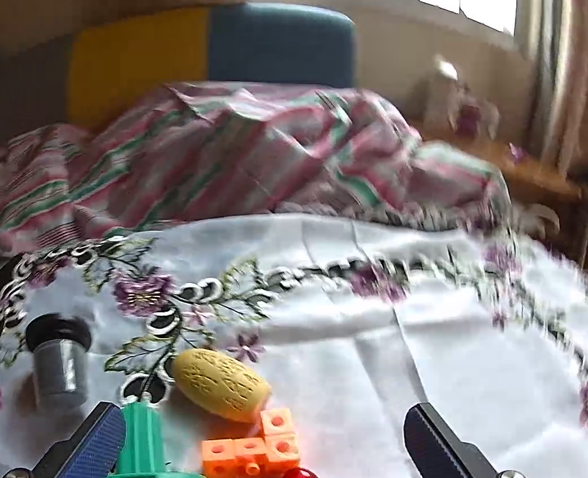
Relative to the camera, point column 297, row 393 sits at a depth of 238mm.
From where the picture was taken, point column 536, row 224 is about 833mm away.
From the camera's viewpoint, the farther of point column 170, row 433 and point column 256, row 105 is point column 256, row 105.
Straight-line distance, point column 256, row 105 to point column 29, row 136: 590mm.
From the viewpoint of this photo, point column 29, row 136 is 660mm away.
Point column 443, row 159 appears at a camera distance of 506mm.
